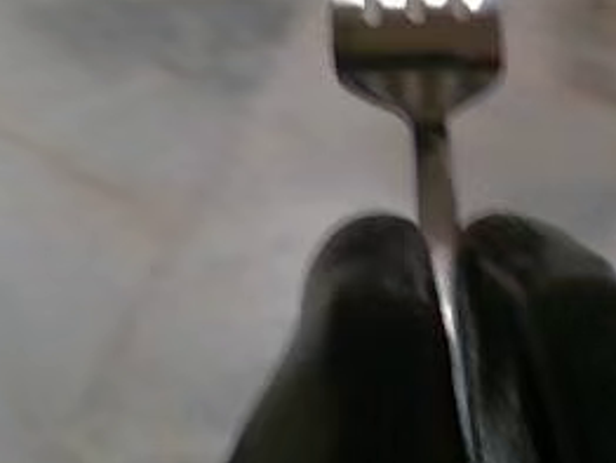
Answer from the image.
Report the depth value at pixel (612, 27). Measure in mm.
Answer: About 753 millimeters from the camera.
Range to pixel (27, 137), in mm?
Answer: Its depth is about 693 millimeters.
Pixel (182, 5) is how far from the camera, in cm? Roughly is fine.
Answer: 73 centimeters or so.
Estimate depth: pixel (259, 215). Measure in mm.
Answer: I'd say 685 millimeters.
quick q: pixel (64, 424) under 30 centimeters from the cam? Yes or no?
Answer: no
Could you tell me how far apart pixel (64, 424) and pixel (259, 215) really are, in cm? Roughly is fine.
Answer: 20 centimeters
